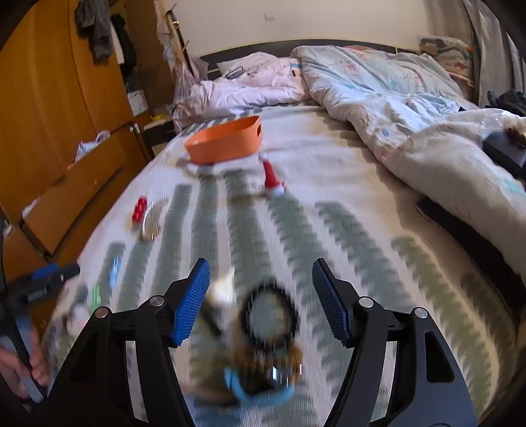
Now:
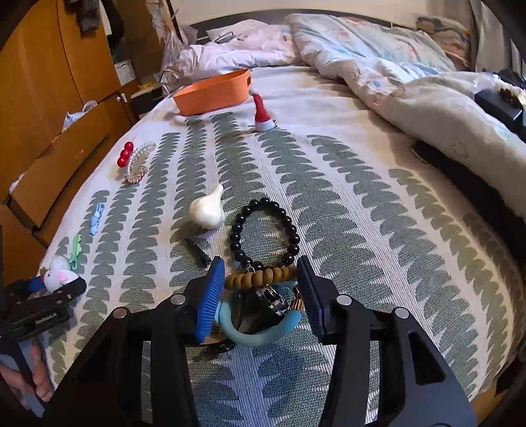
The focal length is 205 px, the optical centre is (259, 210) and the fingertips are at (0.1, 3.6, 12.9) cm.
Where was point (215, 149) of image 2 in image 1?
[226, 213]
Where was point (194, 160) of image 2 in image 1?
[206, 223]
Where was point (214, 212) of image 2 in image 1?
[227, 297]
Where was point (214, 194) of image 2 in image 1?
[226, 279]
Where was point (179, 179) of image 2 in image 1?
[193, 244]
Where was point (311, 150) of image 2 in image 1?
[318, 222]
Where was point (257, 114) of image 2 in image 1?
[267, 180]
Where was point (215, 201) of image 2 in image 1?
[227, 286]
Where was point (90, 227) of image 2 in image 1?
[109, 280]
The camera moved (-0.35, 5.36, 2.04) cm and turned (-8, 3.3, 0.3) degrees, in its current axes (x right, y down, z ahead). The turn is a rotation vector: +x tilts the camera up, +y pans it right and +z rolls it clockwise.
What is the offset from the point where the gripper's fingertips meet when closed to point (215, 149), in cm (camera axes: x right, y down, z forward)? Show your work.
Match in image 1: (226, 213)
Lens distortion: too large to triangulate
Depth by eye ≈ 30.1 cm
Right of the camera ≈ -6.9 cm
Down from the camera ≈ -9.5 cm
From the fingertips = (right, down, depth) - fingertips = (-6.9, -9.5, 30.1) - (0.1, 3.6, 12.9) = (-7.0, -13.1, 17.2) cm
Would closing now pinch that exact spot? no
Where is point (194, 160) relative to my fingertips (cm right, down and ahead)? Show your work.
Match in image 1: (206, 223)
Lens distortion: too large to triangulate
Depth by eye ≈ 28.6 cm
Right of the camera ≈ -9.8 cm
Down from the camera ≈ -7.6 cm
From the fingertips = (right, down, depth) - fingertips = (-9.8, -7.6, 28.6) - (0.1, 3.6, 12.9) = (-9.9, -11.2, 15.7) cm
Would closing now pinch that exact spot? no
